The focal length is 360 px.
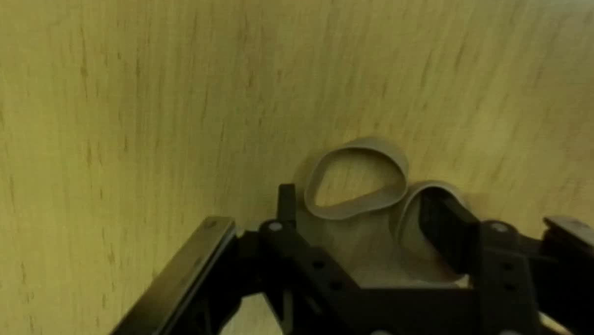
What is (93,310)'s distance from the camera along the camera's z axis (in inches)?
10.04

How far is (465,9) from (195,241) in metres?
0.128

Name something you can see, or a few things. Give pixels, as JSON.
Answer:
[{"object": "loose band", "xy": [362, 204]}]

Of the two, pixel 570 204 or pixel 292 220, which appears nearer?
pixel 292 220

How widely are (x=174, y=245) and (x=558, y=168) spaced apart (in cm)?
19.7

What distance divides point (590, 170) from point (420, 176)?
0.212ft

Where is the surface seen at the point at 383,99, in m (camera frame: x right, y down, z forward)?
(0.037, -0.029, 0.155)

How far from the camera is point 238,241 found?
121 mm

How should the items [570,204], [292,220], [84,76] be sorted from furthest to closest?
[84,76] → [570,204] → [292,220]

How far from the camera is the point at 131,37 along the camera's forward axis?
6.90 inches

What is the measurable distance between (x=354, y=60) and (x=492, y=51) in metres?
0.053

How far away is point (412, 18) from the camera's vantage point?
0.142 meters

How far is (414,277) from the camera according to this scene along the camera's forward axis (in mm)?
182

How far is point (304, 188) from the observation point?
0.589 feet

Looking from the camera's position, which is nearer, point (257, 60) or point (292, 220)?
point (292, 220)

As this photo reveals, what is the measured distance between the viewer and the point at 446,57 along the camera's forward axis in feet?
0.471

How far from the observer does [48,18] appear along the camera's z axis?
183 mm

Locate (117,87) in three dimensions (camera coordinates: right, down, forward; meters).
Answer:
(-0.092, -0.041, 0.187)
